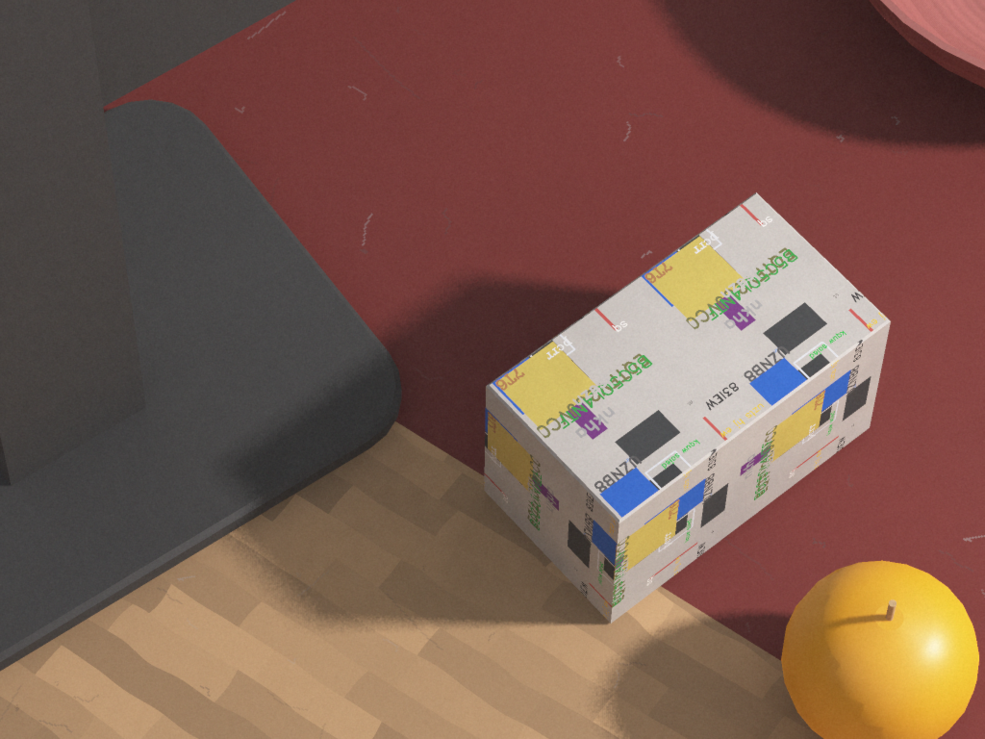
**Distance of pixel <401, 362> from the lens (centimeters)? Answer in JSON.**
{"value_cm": 128}

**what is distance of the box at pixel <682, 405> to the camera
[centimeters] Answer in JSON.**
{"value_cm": 119}

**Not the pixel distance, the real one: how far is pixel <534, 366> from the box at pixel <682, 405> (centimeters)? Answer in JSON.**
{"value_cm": 5}

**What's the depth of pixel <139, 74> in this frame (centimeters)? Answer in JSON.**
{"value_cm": 115}

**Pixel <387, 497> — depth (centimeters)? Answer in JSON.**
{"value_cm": 125}

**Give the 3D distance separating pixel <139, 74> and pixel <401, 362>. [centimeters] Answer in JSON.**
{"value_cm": 18}

